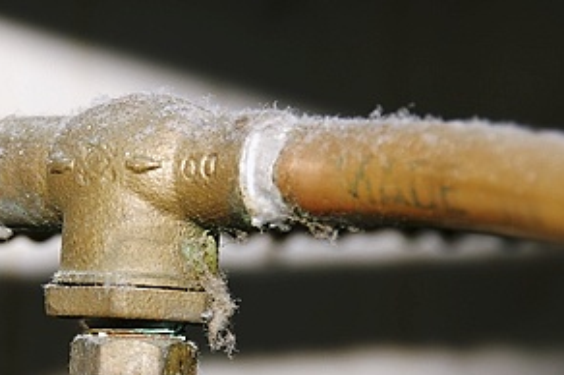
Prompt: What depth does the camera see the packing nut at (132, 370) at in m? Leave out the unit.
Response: 0.360

